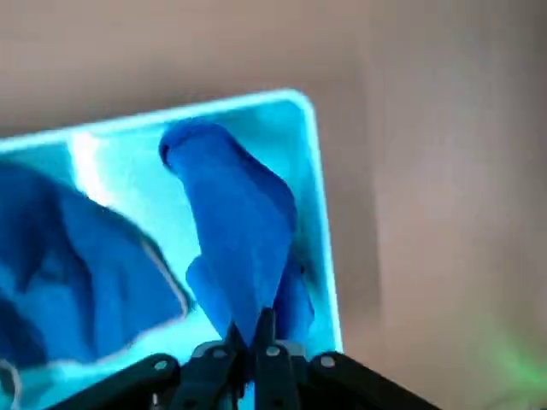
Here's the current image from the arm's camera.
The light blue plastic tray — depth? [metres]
The depth is 0.267 m.

